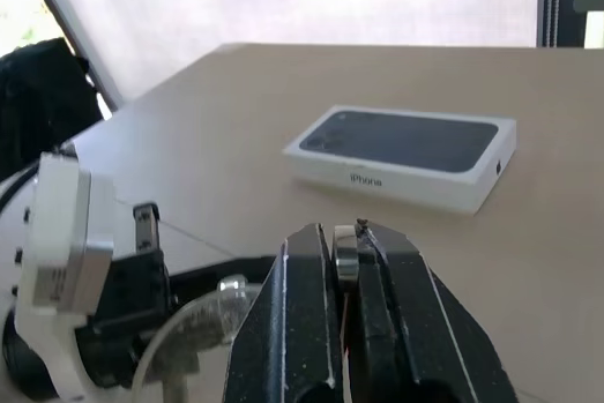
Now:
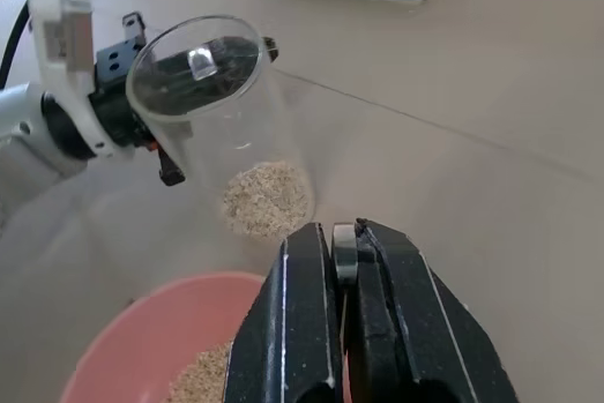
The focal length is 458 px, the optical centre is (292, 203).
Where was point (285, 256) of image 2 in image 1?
on the gripper
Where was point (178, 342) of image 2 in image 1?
out of view
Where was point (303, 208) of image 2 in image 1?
out of view
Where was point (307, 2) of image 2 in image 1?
[344, 207]
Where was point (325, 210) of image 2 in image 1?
out of view
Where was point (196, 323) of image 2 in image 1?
out of view
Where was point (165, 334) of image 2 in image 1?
out of view
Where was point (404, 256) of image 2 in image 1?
on the gripper
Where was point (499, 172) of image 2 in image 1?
out of view
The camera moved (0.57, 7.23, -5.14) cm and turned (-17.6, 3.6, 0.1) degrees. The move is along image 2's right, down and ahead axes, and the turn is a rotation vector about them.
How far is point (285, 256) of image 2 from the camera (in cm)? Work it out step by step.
Same point in image 1: it moves with the camera, so can't triangulate
Depth ~ 8.0 cm
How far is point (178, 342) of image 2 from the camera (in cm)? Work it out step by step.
Same point in image 1: out of view, so can't triangulate
Depth ~ 24.8 cm
